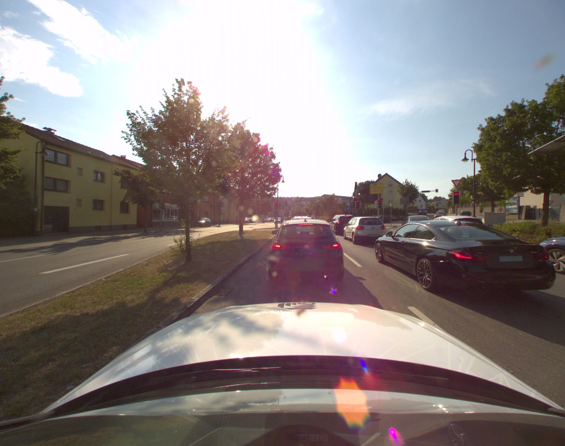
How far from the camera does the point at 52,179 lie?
19.4m

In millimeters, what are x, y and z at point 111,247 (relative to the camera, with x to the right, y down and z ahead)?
(-8776, 1241, 12496)

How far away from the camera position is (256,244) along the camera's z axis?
37.6ft

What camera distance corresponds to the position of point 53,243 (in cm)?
1483

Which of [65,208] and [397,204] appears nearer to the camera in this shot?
[65,208]

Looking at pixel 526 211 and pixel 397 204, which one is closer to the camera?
pixel 526 211

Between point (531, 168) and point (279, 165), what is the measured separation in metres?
16.1

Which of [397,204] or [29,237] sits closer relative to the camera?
[29,237]

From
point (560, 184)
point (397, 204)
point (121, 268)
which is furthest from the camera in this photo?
point (397, 204)

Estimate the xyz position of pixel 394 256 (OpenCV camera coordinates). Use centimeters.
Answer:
(371, 110, 755)

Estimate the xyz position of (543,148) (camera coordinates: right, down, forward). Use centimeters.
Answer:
(1108, -312, 920)

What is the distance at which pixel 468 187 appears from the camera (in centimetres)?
2367

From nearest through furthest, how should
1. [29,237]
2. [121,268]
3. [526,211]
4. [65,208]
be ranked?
1. [121,268]
2. [29,237]
3. [65,208]
4. [526,211]

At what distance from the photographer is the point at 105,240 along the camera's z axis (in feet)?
56.5

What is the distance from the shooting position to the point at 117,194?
25919 mm

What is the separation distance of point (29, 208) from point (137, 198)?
6693 millimetres

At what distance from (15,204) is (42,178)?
8.23 feet

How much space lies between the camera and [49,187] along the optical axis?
19201 mm

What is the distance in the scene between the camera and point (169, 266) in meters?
6.84

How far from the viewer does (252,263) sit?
7.67 m

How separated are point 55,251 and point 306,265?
42.8 ft

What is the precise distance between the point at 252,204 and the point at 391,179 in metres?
40.9

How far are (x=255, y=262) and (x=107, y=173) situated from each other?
24.7 metres
